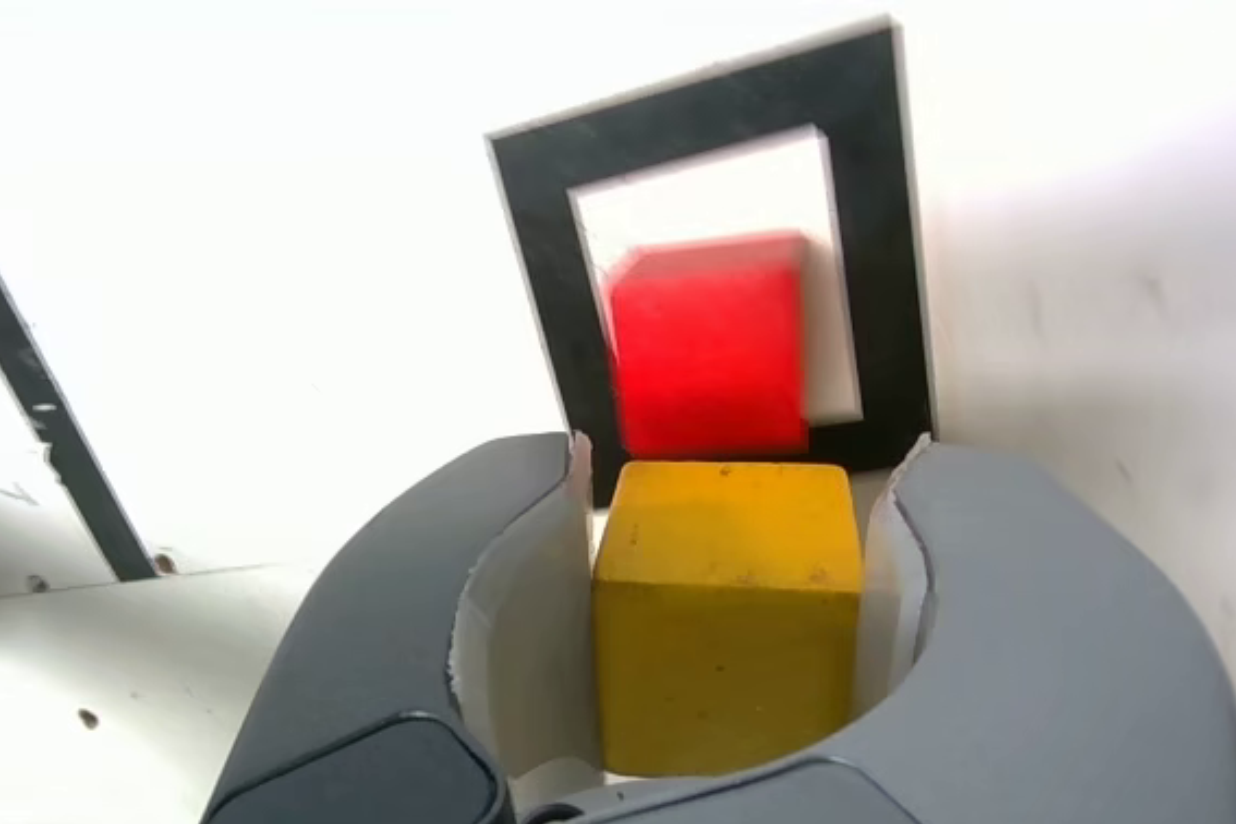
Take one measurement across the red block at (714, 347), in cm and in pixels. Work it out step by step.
Real size ≈ 4.0 cm
Endpoints: (613, 353), (800, 342)
Apparent size = √((800 - 613)² + (353 - 342)²) = 187 px
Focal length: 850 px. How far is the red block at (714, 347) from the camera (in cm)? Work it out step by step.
Distance from the camera = focal length × real size / apparent size = 850 × 4.0 / 187 = 18.2 cm
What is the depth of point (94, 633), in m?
0.33
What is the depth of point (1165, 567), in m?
0.22
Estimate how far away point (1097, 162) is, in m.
0.18
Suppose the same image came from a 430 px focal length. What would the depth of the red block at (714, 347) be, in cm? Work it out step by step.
Distance from the camera = focal length × real size / apparent size = 430 × 4.0 / 187 = 9.2 cm
